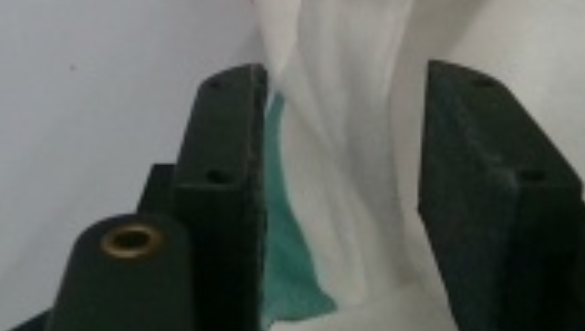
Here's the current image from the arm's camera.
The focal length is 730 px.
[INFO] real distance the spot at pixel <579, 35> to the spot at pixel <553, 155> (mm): 80
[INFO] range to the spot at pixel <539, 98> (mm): 150
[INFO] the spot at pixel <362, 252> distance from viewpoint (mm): 158
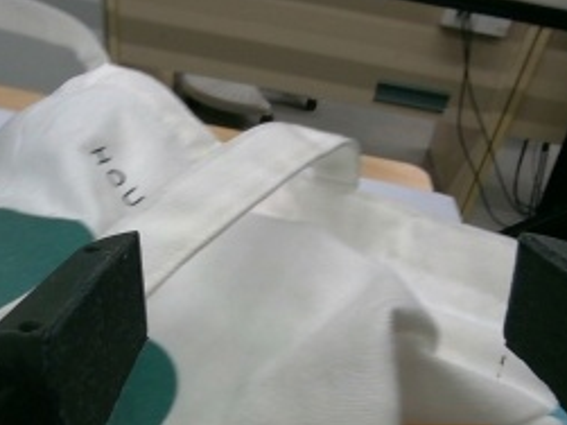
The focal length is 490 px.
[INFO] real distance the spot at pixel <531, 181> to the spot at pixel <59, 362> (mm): 1736
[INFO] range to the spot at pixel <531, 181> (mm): 1583
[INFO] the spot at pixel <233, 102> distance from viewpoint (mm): 1937
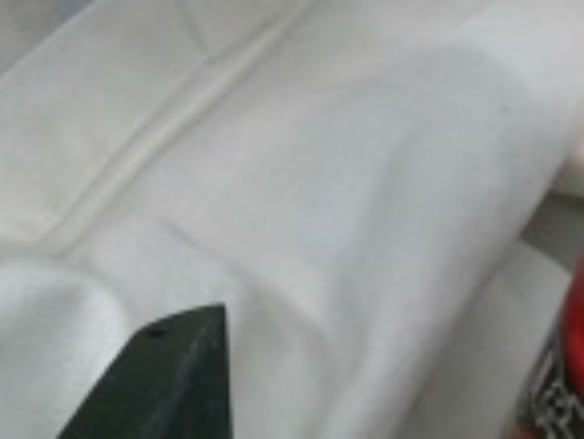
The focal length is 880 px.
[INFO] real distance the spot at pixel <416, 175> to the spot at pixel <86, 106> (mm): 75
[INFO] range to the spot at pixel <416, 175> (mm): 193
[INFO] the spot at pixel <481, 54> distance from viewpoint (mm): 212
